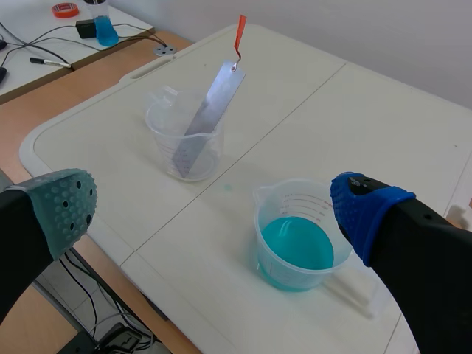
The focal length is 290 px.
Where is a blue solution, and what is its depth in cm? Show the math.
Pixel: (296, 244)
Edges: (266, 225), (333, 259)
Apparent size = sqrt((333 - 266)^2 + (259 - 225)^2) = 75 px
True size: about 7.9 cm
Depth = focal length * true size / apparent size = 290 * 7.9 / 75 = 30.5 cm
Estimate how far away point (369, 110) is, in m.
0.488
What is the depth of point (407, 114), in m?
0.486
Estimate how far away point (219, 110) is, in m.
0.344
